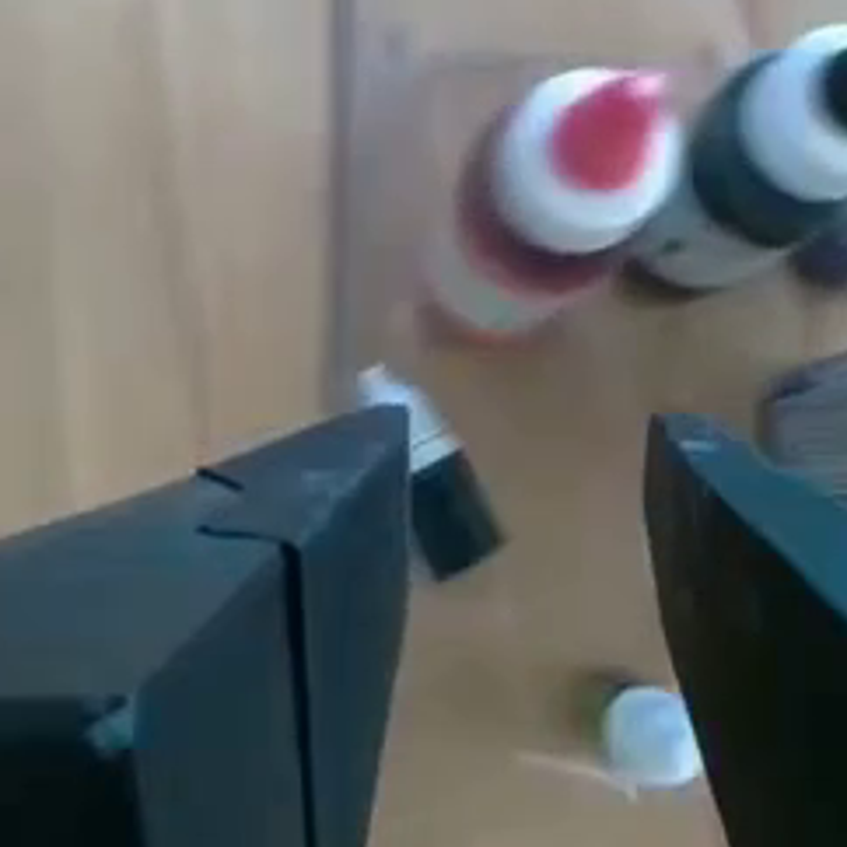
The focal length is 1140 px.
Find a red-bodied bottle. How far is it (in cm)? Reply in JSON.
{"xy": [572, 159], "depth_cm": 18.2}
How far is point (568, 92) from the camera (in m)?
0.184
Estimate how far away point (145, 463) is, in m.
0.254
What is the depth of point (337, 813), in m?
0.071
